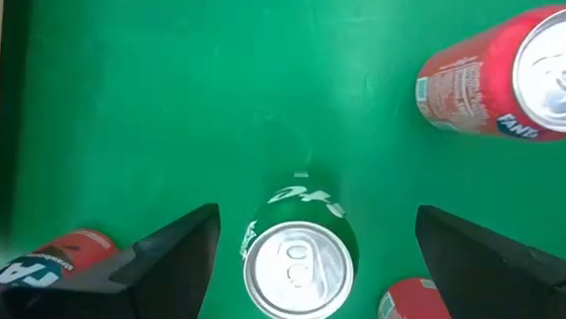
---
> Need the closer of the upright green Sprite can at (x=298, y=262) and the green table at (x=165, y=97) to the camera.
upright green Sprite can
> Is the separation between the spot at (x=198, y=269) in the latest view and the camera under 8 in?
Yes.
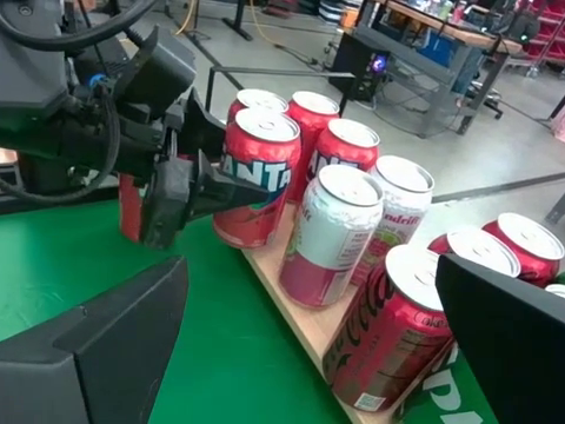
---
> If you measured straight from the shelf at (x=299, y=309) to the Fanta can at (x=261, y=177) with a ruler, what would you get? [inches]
5.0
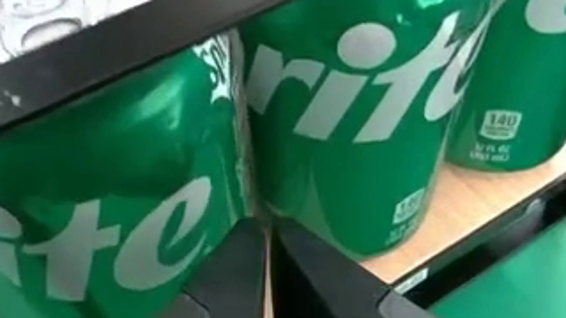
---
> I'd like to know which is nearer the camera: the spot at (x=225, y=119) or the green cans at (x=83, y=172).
green cans at (x=83, y=172)
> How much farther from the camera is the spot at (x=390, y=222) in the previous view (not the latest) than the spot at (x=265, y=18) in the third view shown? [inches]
8.6
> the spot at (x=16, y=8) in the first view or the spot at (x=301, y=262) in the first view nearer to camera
spot at (x=301, y=262) in the first view
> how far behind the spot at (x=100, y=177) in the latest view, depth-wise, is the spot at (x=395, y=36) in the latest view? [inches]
1.1
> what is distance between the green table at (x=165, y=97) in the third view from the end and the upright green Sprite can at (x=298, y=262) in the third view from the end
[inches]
7.3
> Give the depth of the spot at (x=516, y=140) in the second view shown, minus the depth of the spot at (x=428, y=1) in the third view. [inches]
140.6
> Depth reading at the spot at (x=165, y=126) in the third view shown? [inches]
3.5
